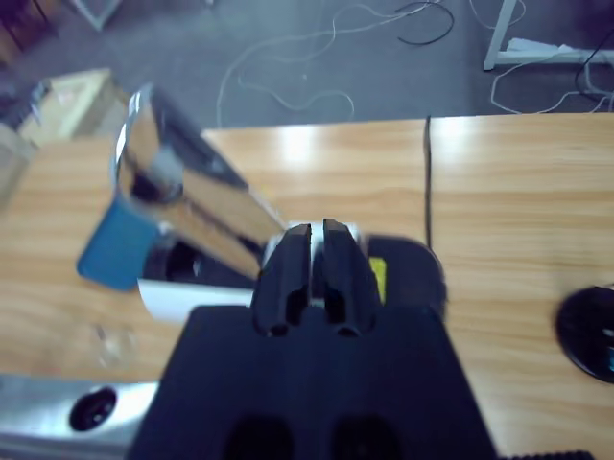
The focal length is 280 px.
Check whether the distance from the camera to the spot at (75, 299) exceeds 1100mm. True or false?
false
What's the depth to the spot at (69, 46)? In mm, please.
2812mm
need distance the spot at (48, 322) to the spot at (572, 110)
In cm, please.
201.5cm
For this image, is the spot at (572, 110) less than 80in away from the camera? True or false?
true
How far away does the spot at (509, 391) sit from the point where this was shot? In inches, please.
13.0in
